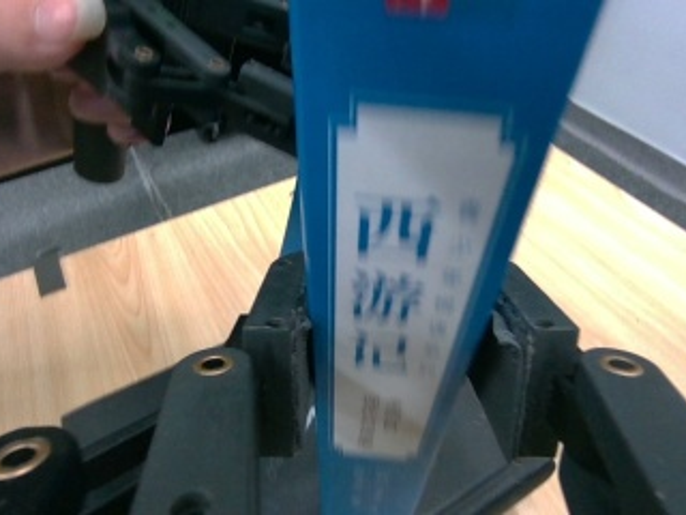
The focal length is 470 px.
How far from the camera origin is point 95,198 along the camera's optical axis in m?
1.429

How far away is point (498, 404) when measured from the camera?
8.0 centimetres

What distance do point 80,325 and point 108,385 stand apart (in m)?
0.065

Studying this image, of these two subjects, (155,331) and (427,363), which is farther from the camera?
(155,331)

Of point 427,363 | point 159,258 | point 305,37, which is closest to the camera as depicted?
point 305,37

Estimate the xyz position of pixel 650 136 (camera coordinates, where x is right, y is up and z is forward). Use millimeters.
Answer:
(954, 376, 1417)

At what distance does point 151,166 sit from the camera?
1539 mm

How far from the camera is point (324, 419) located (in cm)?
9.1

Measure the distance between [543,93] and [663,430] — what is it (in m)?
0.042

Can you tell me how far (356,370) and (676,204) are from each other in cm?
161.7

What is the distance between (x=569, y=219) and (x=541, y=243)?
0.156 ft

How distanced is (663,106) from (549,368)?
1636mm

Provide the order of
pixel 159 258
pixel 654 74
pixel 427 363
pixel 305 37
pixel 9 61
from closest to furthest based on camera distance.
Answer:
pixel 305 37 < pixel 427 363 < pixel 9 61 < pixel 159 258 < pixel 654 74

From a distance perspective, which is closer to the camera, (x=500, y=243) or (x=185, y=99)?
(x=500, y=243)

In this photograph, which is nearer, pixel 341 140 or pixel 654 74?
pixel 341 140

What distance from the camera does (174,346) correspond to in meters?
0.353

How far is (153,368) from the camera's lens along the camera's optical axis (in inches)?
13.40

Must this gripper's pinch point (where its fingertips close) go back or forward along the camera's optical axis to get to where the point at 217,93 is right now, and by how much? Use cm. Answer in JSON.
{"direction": "forward", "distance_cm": 3.7}

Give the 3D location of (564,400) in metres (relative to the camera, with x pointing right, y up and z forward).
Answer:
(0.034, -0.022, 0.071)

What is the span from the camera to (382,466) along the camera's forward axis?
99mm

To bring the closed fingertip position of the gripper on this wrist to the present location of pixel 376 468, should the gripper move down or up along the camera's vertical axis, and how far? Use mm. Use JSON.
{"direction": "down", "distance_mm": 39}

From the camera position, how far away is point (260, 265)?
40.8 centimetres

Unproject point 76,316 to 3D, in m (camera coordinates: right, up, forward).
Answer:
(-0.213, -0.047, 0.373)

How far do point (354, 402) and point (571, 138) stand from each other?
1.752 metres

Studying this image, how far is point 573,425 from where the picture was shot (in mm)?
69

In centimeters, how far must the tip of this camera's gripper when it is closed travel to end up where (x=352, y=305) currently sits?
4.2

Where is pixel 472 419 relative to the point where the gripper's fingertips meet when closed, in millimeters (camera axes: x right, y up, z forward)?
(56, -77, 127)
